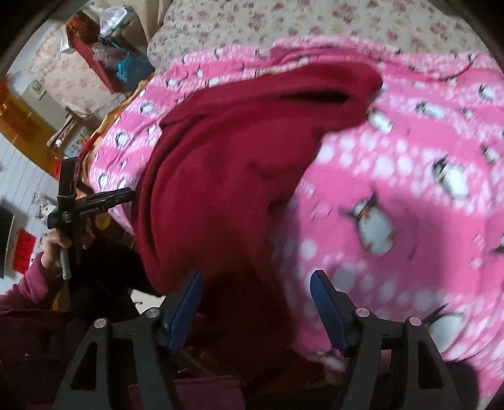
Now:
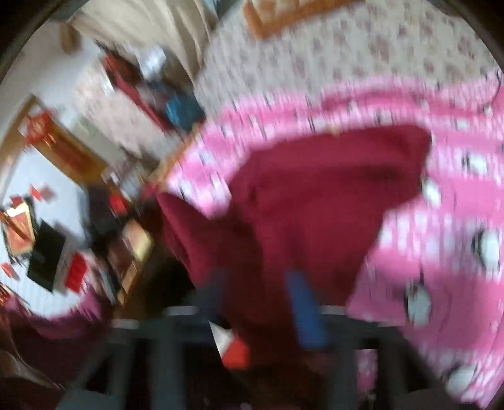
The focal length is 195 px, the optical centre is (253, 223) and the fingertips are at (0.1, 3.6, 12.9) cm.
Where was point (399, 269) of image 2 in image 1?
[344, 185]
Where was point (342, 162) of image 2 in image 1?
[278, 87]
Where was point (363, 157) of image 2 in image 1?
[302, 82]
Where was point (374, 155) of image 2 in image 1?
[314, 80]
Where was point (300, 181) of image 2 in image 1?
[231, 109]
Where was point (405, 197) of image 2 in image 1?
[349, 122]
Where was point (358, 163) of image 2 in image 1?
[296, 87]
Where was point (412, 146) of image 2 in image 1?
[358, 76]
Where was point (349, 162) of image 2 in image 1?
[286, 87]
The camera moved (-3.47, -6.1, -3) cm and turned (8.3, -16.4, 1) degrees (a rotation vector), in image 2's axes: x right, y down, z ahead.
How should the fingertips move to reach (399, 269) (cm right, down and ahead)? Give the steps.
In image 1: (344, 185)
Lens distortion: too large to triangulate
Depth: about 15.6 cm
Right of the camera: about 15.2 cm
Down from the camera: about 4.8 cm
Offset = (right, down, depth) - fingertips = (15.2, 4.8, 15.6) - (0.1, 3.6, 12.9) = (15.1, 1.2, 2.7) cm
Between the fingers? no
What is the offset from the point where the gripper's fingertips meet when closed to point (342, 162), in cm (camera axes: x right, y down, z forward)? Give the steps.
In image 1: (278, 87)
Lens distortion: too large to triangulate
Depth: about 25.0 cm
Right of the camera: about 12.9 cm
Down from the camera: about -8.9 cm
Offset = (right, down, depth) - fingertips = (12.9, -8.9, 25.0) - (0.1, 3.6, 12.9) = (12.8, -12.5, 12.1) cm
Between the fingers? no
